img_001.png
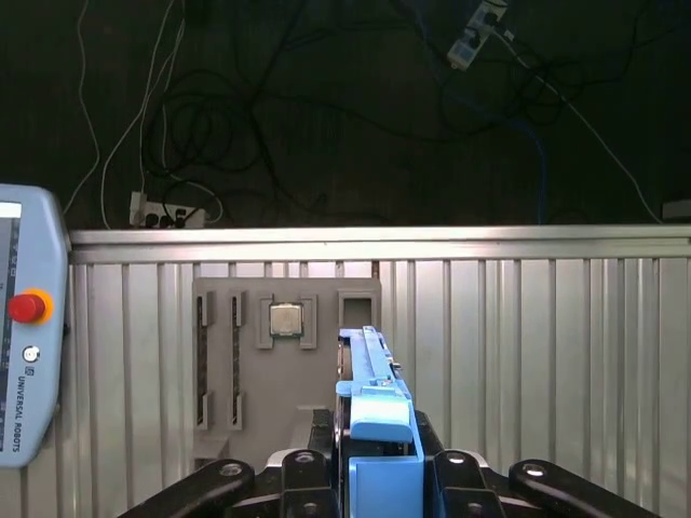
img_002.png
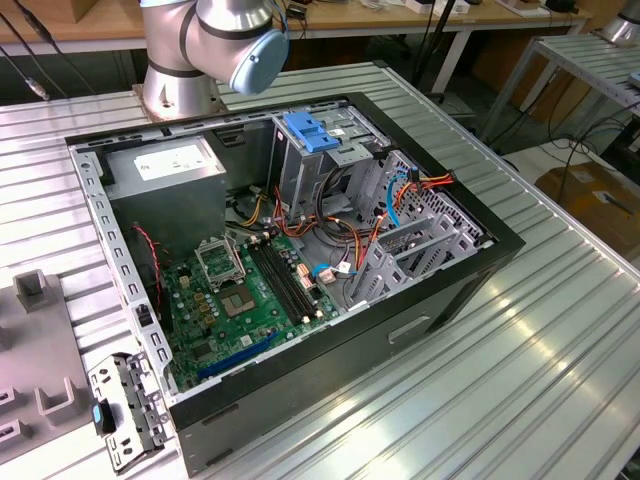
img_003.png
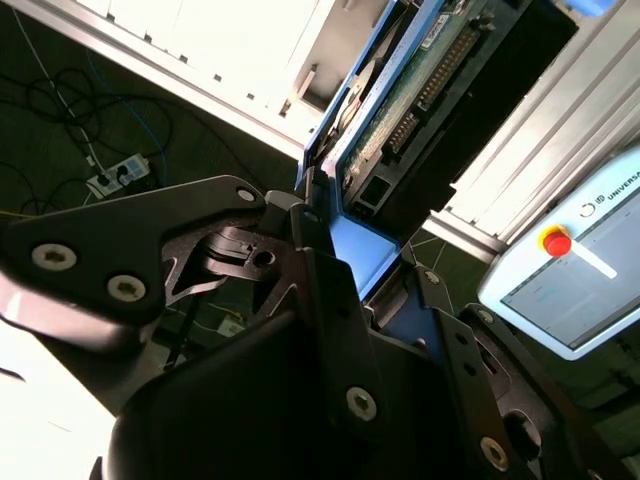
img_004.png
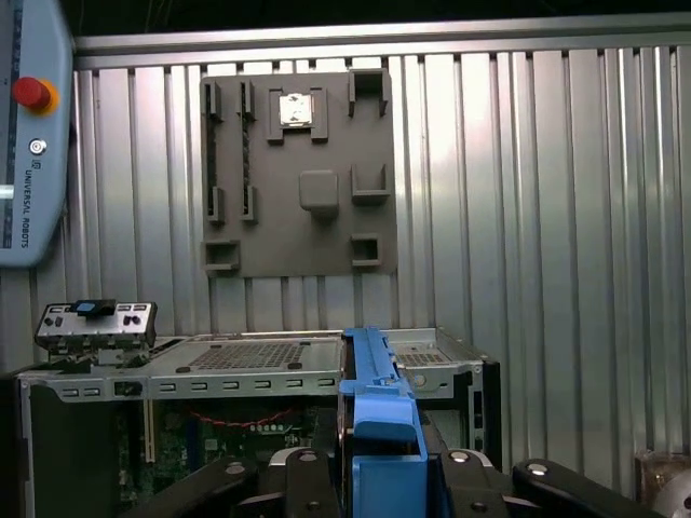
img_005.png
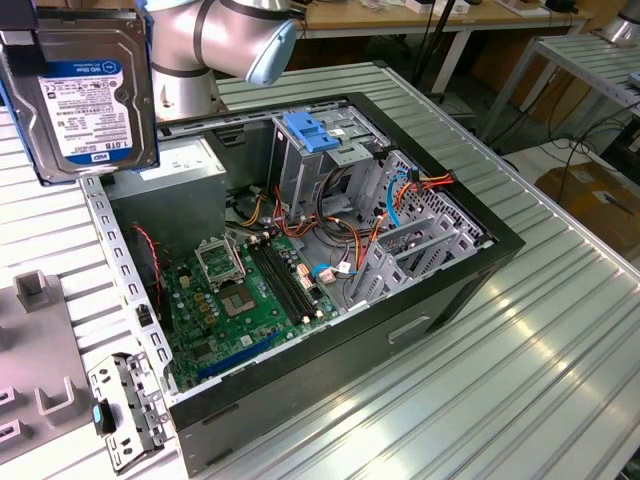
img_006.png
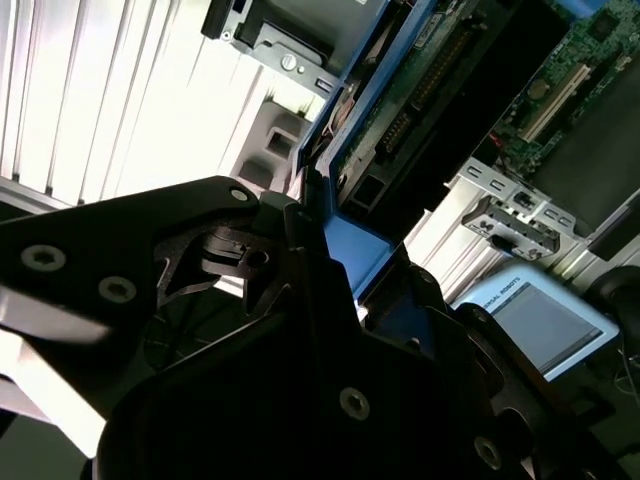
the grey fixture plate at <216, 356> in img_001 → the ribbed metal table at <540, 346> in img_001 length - 36.2 centimeters
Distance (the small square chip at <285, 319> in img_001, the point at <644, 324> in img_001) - 40.6 centimeters
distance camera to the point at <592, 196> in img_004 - 46.9 centimeters
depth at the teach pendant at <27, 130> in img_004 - 42.8 centimeters
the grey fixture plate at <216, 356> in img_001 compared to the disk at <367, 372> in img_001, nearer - the disk
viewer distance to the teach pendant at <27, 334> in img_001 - 43.7 centimeters
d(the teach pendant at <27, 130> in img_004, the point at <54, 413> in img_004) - 28.7 centimeters
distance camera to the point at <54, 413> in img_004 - 33.5 centimeters
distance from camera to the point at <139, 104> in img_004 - 46.5 centimeters
